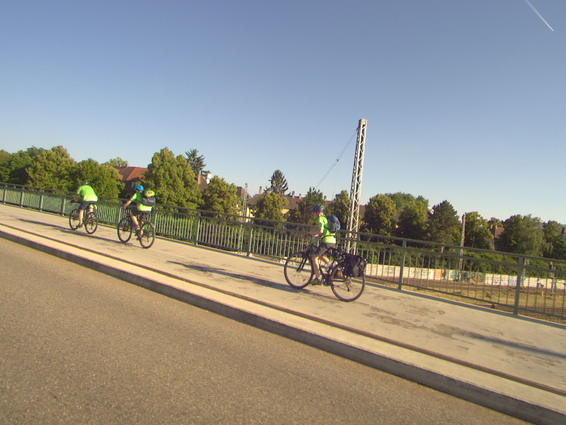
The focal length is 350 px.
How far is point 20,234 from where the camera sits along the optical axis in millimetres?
9836

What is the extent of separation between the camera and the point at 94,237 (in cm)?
1118

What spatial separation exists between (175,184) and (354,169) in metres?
56.2

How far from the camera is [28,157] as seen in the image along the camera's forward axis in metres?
78.4

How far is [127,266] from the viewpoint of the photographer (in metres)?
7.20

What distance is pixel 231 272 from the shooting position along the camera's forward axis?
7889 millimetres

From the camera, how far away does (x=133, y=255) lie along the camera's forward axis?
8.51 m

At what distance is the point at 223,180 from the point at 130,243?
225 ft

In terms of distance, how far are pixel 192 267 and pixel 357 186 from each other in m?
14.3

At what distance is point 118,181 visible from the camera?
73633 mm

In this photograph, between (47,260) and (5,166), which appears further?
(5,166)

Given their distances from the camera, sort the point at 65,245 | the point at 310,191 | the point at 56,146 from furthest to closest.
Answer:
the point at 56,146
the point at 310,191
the point at 65,245

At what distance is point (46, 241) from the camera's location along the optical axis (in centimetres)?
921

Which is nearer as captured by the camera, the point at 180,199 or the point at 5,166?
the point at 180,199

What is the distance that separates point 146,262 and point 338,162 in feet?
58.0

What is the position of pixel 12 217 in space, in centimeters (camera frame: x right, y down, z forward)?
(-1037, 21, 1395)

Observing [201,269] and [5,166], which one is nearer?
[201,269]

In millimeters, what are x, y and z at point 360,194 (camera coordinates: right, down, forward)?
(4517, -969, 20126)

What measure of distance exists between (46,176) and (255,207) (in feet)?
134

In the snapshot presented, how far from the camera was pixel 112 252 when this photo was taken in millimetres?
8592

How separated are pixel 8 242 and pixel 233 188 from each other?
68617 mm

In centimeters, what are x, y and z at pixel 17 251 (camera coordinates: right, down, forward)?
(-598, 87, 819)

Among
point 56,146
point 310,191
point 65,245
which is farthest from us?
point 56,146
